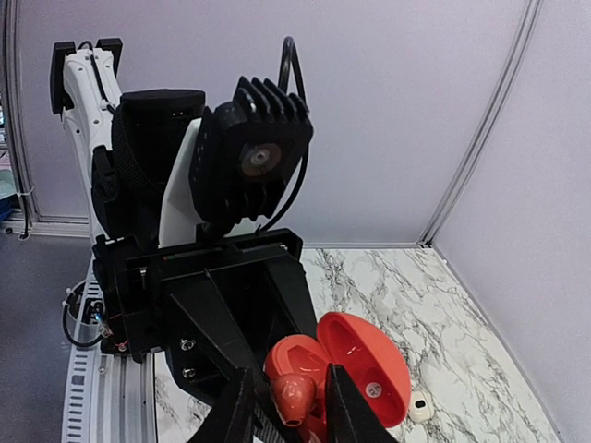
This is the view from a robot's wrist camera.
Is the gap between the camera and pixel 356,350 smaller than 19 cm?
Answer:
yes
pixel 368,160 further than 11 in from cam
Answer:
yes
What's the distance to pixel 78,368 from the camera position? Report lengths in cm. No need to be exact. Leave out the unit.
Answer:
35
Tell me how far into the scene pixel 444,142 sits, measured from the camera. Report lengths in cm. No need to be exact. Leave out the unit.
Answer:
71
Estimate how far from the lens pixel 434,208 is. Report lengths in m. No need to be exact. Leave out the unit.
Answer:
0.84
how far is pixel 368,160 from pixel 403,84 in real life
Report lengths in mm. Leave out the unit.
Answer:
184
